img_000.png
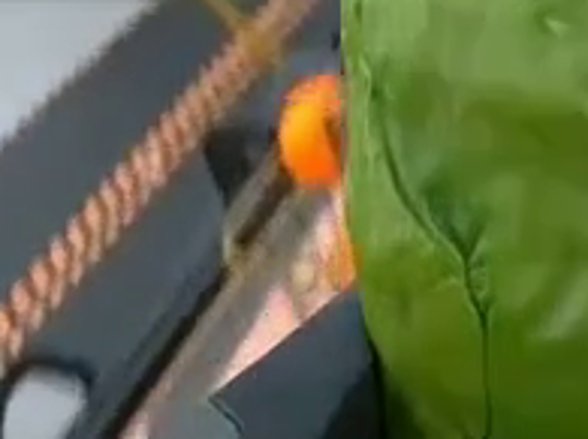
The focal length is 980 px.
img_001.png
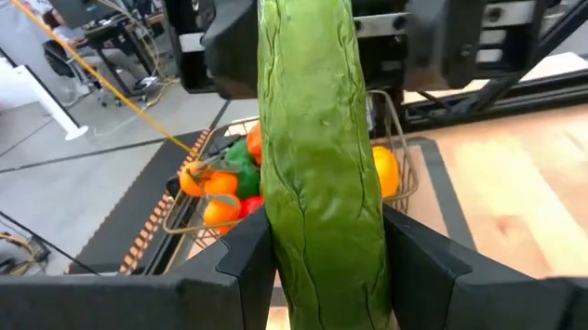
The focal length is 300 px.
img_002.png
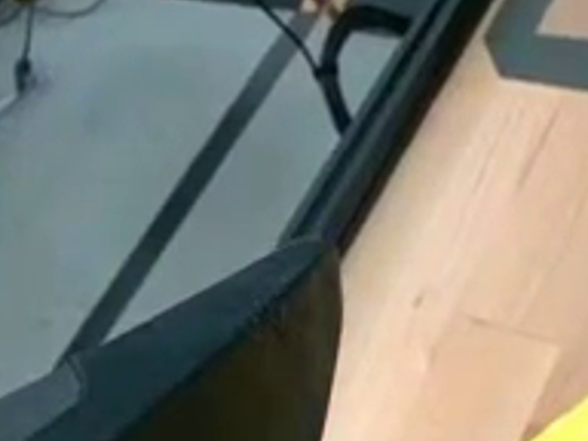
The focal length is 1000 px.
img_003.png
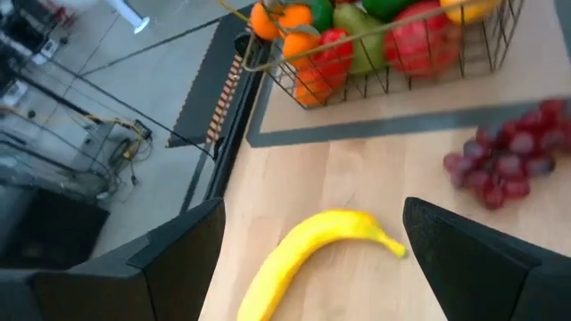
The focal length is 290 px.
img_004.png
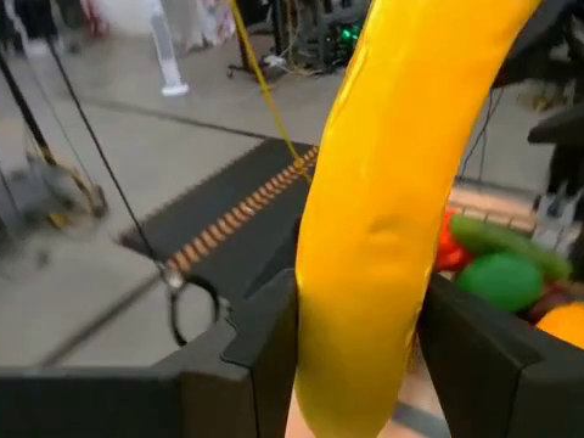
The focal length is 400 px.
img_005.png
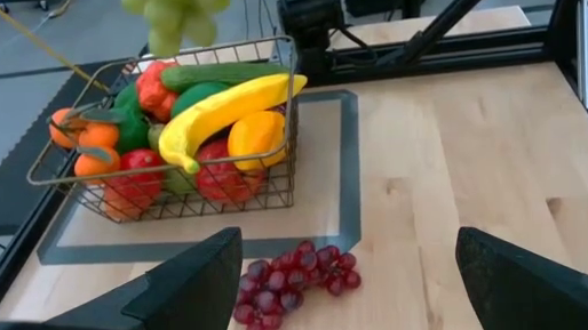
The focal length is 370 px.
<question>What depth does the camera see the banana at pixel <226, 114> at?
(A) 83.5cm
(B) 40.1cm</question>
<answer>(B) 40.1cm</answer>
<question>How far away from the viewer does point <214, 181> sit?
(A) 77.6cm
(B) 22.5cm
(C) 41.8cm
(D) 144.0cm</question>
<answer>(C) 41.8cm</answer>
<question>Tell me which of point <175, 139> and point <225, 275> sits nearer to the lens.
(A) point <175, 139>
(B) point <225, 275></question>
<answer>(B) point <225, 275></answer>
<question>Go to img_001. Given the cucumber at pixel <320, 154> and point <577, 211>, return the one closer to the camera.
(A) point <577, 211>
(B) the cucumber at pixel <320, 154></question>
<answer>(B) the cucumber at pixel <320, 154></answer>
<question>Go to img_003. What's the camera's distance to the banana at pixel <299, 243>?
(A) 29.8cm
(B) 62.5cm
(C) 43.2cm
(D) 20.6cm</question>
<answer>(A) 29.8cm</answer>
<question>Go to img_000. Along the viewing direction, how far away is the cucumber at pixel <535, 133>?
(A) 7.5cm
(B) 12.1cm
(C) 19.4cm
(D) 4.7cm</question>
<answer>(A) 7.5cm</answer>
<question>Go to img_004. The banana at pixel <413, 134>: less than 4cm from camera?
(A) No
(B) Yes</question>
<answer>(A) No</answer>
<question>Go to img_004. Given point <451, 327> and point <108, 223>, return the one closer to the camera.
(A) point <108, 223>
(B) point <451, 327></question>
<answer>(B) point <451, 327></answer>
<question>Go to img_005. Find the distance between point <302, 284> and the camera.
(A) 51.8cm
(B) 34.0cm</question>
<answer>(B) 34.0cm</answer>
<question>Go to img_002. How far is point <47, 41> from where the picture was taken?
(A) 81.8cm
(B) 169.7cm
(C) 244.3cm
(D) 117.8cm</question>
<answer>(C) 244.3cm</answer>
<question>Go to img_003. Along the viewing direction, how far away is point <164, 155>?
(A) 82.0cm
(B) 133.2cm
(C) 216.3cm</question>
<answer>(C) 216.3cm</answer>
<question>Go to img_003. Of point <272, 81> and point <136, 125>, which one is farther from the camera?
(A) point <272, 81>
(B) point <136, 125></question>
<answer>(B) point <136, 125></answer>
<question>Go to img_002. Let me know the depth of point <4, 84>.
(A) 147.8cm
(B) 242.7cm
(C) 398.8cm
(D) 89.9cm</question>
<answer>(B) 242.7cm</answer>
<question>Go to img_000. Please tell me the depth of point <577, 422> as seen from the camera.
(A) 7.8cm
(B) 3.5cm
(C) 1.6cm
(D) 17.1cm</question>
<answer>(A) 7.8cm</answer>
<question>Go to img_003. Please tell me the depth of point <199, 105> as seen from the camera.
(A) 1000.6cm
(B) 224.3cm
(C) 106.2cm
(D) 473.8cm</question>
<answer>(B) 224.3cm</answer>
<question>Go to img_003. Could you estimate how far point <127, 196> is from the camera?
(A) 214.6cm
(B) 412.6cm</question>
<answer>(A) 214.6cm</answer>
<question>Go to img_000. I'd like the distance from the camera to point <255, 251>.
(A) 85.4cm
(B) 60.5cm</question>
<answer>(B) 60.5cm</answer>
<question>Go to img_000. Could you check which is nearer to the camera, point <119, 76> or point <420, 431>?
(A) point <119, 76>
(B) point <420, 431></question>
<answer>(B) point <420, 431></answer>
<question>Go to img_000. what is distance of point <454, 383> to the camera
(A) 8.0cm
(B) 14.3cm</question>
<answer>(A) 8.0cm</answer>
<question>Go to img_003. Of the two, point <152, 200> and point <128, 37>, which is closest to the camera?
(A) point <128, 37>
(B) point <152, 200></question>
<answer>(B) point <152, 200></answer>
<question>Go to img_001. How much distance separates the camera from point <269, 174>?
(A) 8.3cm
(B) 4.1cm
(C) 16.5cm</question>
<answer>(A) 8.3cm</answer>
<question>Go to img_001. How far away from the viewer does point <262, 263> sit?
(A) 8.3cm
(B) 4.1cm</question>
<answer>(A) 8.3cm</answer>
